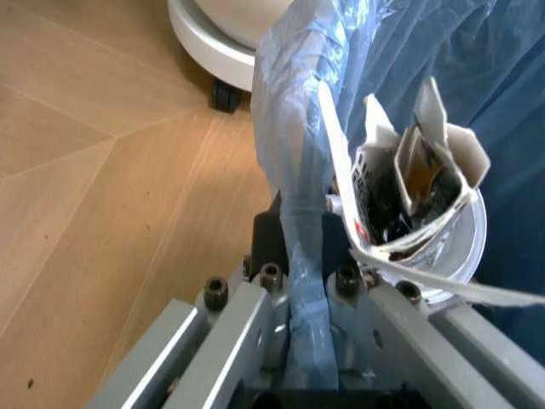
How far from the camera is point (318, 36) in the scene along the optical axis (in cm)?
10.4

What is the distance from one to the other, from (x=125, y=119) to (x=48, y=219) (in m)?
0.17

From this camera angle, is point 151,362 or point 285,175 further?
point 285,175

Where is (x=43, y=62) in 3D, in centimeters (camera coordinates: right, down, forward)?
(-43.6, -20.5, 52.6)

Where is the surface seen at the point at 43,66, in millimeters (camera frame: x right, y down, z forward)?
(-432, -199, 524)

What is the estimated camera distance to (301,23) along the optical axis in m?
0.11

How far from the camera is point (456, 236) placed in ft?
0.64

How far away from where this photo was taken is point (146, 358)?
7.0 cm

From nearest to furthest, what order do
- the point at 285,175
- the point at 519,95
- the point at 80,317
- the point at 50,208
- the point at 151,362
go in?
the point at 151,362 → the point at 285,175 → the point at 519,95 → the point at 80,317 → the point at 50,208

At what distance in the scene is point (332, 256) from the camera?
0.10m

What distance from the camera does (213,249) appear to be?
435 mm

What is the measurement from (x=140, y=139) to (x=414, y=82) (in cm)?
45.1

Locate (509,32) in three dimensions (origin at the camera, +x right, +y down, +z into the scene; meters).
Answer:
(0.139, -0.075, 0.158)

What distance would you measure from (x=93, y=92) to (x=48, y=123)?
8.4 cm

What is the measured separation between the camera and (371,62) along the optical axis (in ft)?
0.56

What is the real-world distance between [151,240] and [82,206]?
0.12m

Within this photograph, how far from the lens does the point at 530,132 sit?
0.18 meters

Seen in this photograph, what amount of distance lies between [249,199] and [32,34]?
1.671 ft

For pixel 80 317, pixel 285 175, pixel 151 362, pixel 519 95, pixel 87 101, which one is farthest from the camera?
pixel 87 101

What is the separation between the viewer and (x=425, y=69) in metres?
0.18

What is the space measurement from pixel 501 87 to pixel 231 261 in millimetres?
353

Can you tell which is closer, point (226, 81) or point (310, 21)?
point (310, 21)

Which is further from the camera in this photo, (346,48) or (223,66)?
(223,66)
